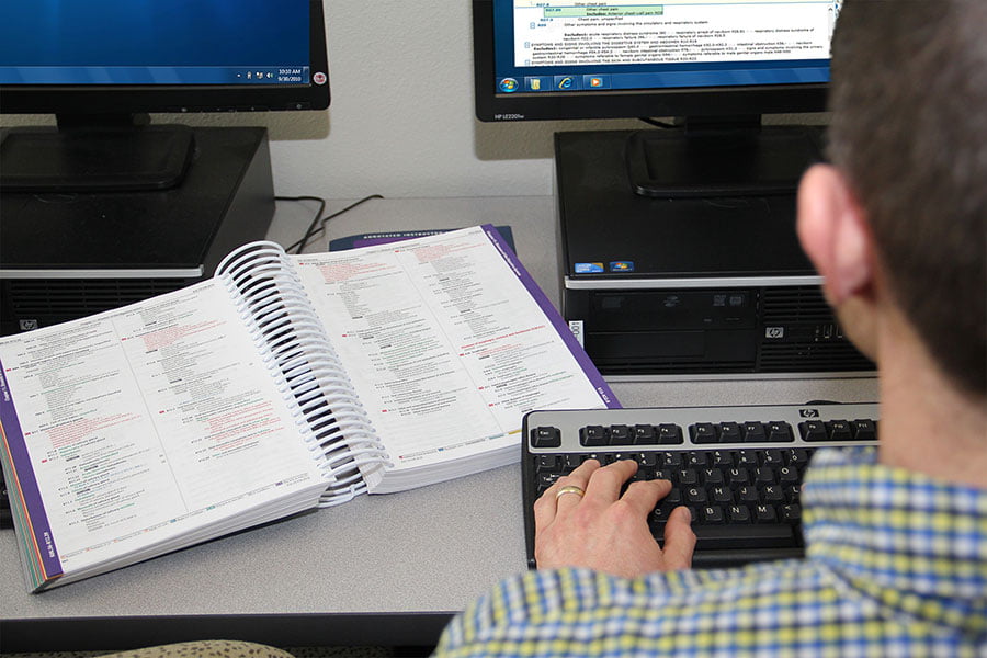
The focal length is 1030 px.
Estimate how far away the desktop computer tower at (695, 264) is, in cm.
95.0
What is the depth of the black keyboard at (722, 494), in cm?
81.0
